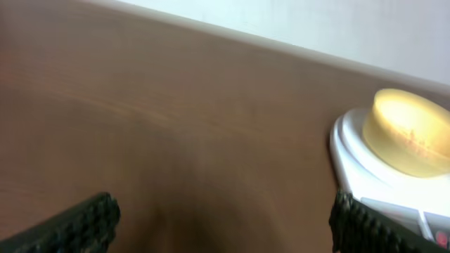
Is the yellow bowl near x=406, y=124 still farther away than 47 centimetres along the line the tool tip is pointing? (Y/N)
N

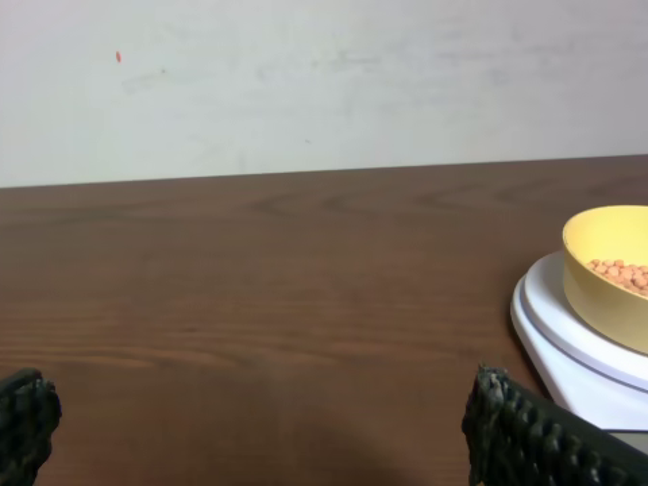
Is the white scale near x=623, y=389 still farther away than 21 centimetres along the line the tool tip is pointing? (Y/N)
N

